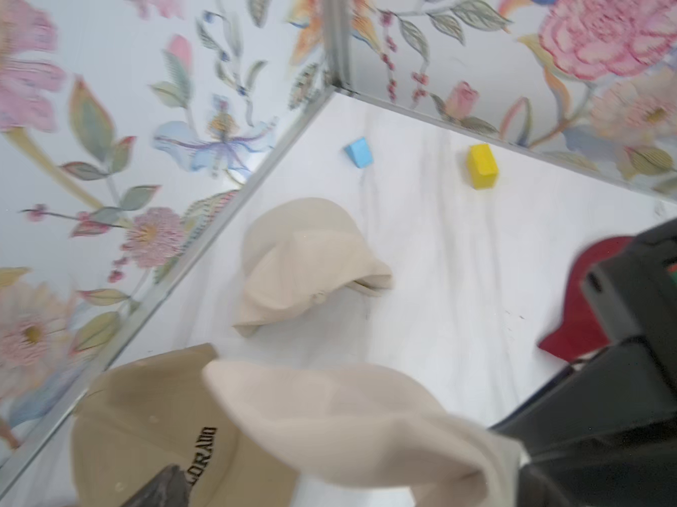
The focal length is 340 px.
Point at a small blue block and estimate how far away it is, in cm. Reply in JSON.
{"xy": [358, 149], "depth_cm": 55.3}
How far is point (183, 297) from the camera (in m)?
0.48
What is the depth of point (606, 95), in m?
0.50
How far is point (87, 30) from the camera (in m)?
0.34
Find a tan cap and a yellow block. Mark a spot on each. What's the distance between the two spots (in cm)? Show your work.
Tan cap: pixel (150, 419), depth: about 31.9 cm
Yellow block: pixel (482, 166), depth: about 51.1 cm
Difference in the image plane: about 48.4 cm
Depth difference = 51.1 - 31.9 = 19.2 cm
Distance = sqrt(difference in the image plane^2 + depth difference^2) = sqrt(48.4^2 + 19.2^2) = 52.1 cm
